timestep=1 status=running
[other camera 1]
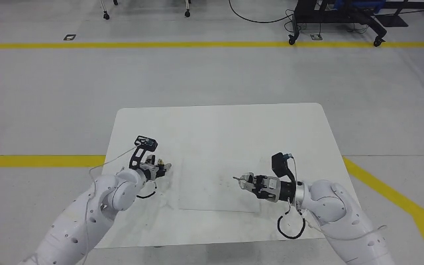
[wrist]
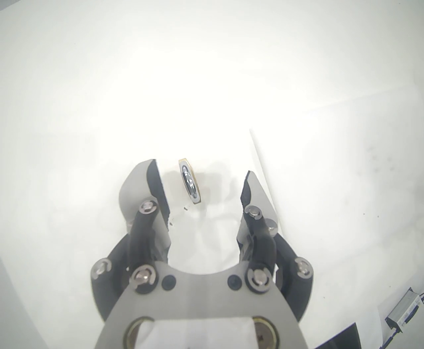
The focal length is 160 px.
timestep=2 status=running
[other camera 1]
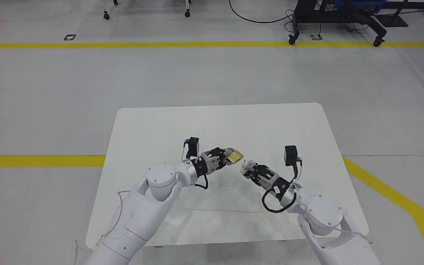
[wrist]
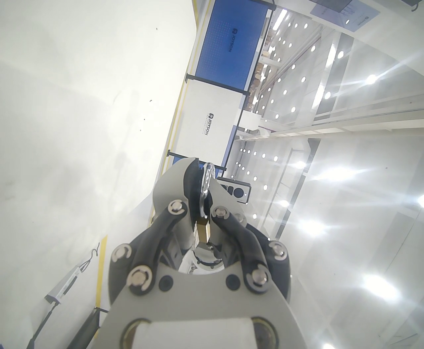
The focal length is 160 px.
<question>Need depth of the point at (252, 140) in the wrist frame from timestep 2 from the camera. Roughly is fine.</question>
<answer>Around 297 inches</answer>
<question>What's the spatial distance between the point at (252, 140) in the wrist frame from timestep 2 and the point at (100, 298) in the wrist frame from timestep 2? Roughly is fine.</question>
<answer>Around 292 inches</answer>
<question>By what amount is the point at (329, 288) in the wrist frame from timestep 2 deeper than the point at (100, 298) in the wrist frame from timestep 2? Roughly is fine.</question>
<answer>Around 49 inches</answer>
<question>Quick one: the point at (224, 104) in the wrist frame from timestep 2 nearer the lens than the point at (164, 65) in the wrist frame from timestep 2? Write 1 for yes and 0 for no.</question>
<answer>0</answer>
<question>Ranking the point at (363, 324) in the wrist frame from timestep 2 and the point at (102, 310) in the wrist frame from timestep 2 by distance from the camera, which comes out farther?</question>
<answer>The point at (363, 324) in the wrist frame from timestep 2</answer>
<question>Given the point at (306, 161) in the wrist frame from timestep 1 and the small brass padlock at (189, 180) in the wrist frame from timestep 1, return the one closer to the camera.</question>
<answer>The small brass padlock at (189, 180) in the wrist frame from timestep 1</answer>
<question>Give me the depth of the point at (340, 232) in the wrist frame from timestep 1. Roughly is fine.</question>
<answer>Around 8 inches</answer>
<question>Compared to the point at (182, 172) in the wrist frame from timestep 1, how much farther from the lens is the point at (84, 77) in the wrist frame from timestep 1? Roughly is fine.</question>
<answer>Around 2 inches</answer>
